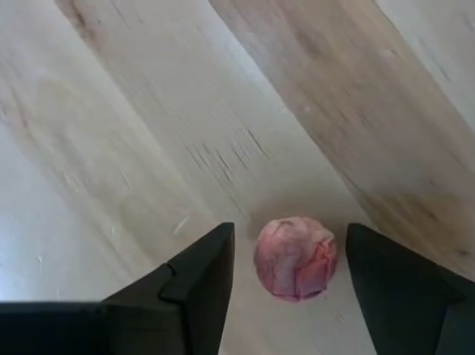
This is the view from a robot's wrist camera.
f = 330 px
(1) Is the width of the small pink ball above 1 centimeter?
A: Yes B: No
Solution: A
